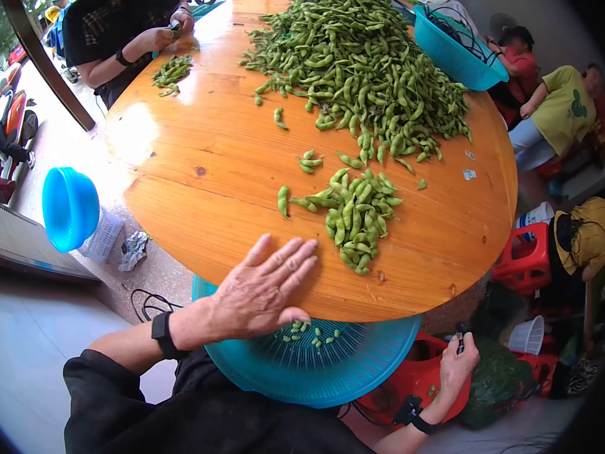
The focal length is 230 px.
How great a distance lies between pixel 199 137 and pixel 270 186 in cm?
16.2

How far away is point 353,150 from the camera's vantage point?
0.391 metres

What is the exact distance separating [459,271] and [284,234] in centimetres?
33.5

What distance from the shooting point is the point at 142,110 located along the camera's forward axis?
36.5cm

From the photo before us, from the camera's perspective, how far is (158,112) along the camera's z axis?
0.367 m

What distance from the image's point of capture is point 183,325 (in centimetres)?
23.4

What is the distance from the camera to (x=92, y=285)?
2.859 feet

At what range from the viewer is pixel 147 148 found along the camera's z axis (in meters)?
0.342

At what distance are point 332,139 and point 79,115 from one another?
7.194 ft

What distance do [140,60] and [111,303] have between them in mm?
1163

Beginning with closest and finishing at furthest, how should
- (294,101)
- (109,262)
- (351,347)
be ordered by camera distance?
1. (294,101)
2. (351,347)
3. (109,262)

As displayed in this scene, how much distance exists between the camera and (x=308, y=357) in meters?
0.456

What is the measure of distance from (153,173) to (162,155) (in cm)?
3.8

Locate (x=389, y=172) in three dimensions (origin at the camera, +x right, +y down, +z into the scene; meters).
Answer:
(0.159, -0.096, 0.391)

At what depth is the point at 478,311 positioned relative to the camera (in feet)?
3.906

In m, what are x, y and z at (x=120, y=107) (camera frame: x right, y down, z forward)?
(-0.427, -0.279, 0.366)

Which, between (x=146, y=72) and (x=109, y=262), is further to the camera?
(x=109, y=262)

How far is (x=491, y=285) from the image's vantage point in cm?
125.8

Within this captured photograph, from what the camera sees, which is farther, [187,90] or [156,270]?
[156,270]

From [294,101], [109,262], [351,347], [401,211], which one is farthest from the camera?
[109,262]

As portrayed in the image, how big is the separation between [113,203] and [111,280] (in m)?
0.452

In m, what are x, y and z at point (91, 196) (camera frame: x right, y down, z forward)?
(-0.927, -0.120, 0.703)
